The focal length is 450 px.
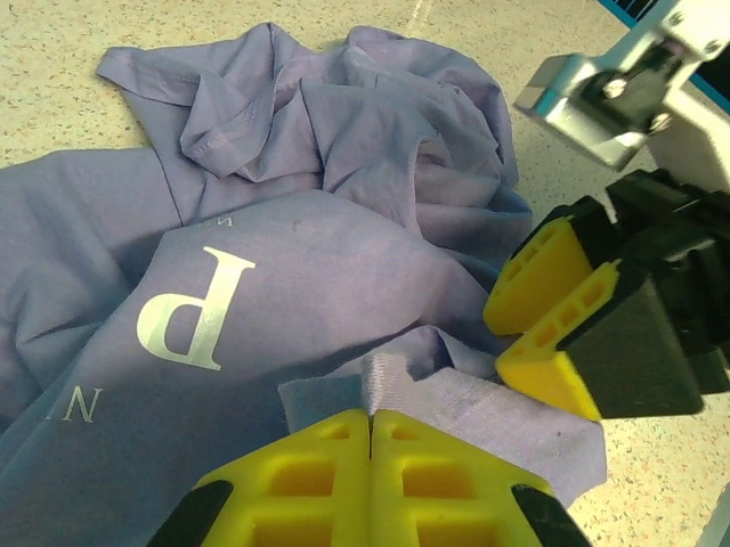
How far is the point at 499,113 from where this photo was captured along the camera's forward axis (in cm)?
32.5

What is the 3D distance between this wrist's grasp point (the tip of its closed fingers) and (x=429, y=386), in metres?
0.090

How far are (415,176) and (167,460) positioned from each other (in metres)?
0.178

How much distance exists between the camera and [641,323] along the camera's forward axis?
14.4 centimetres

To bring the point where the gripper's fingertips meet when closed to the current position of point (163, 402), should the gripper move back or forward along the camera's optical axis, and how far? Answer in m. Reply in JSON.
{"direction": "forward", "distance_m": 0.067}

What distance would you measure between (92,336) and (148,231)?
0.091 meters

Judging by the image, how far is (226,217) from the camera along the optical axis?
0.667 feet

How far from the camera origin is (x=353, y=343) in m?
0.207

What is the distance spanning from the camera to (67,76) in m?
0.281

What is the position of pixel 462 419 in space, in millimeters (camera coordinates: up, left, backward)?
(-58, -38, -173)

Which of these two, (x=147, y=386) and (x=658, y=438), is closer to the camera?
(x=147, y=386)

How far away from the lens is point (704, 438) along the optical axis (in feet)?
0.933

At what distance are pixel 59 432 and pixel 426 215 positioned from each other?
20.0cm

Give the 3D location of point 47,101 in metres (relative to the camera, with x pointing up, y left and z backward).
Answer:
(0.104, 0.194, -0.268)

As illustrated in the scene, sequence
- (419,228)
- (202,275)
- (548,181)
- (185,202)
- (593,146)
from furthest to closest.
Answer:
1. (548,181)
2. (419,228)
3. (185,202)
4. (202,275)
5. (593,146)

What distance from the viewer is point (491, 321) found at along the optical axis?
0.732 ft

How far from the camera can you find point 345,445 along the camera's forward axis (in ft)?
0.244

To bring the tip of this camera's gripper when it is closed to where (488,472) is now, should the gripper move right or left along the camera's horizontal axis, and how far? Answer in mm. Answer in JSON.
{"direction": "right", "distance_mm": 17}

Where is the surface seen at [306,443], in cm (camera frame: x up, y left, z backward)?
(-2.9, 1.0, -7.5)

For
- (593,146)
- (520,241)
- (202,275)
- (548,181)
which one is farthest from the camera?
(548,181)

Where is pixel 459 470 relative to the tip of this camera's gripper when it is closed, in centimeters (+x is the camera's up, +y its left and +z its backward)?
(0.3, -1.4, 2.3)

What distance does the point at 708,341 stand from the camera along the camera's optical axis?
15.1cm

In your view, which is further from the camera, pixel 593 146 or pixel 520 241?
pixel 520 241

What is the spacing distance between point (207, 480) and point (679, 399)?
0.162 meters

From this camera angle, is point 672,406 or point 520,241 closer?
point 672,406

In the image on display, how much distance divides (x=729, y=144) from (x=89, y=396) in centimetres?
22.2

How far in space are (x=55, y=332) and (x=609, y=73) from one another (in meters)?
0.223
